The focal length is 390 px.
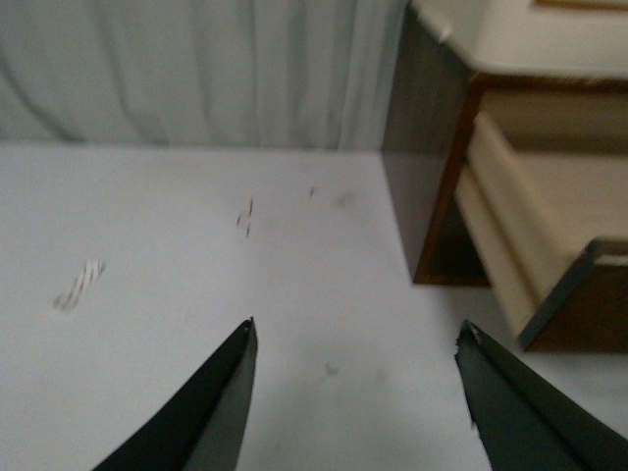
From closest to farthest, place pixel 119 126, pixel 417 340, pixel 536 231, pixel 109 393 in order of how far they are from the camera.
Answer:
1. pixel 536 231
2. pixel 109 393
3. pixel 417 340
4. pixel 119 126

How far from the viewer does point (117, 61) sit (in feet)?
1.63

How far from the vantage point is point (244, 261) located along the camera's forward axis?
42.2cm

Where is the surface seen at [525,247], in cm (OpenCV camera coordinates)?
(11.5, 0.4, 21.2)

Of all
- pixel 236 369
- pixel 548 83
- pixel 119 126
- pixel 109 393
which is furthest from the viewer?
pixel 119 126

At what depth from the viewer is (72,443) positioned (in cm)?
27.3

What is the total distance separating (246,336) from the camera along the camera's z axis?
92 millimetres

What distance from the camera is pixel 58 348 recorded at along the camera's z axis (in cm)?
33.3

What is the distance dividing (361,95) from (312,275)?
272 mm

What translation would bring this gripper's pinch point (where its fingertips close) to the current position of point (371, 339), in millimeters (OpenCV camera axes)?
(43, 66, 249)

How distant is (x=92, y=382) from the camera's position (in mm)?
310

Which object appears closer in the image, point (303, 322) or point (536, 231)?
point (536, 231)

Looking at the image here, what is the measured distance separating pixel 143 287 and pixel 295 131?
31.1 centimetres

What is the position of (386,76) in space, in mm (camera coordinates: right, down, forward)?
(95, -217, 513)

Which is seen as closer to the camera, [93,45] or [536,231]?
[536,231]

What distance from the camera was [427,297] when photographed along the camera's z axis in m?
0.39

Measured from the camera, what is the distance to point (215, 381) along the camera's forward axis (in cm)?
7.7

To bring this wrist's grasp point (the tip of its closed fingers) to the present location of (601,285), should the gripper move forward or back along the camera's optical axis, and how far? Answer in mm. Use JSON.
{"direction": "forward", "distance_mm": 64}

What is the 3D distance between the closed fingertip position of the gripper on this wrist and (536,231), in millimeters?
149

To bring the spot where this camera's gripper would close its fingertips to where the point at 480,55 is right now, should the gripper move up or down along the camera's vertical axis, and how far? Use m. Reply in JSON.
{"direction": "up", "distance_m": 0.148}

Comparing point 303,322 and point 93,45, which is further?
point 93,45

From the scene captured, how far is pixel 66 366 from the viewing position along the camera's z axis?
320 mm

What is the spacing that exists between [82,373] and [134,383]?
1.81 inches

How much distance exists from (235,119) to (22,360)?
1.260 ft

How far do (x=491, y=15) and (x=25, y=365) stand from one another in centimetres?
43.7

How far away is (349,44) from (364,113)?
9.5 centimetres

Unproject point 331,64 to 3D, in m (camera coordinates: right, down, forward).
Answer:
(0.023, -0.228, 0.504)
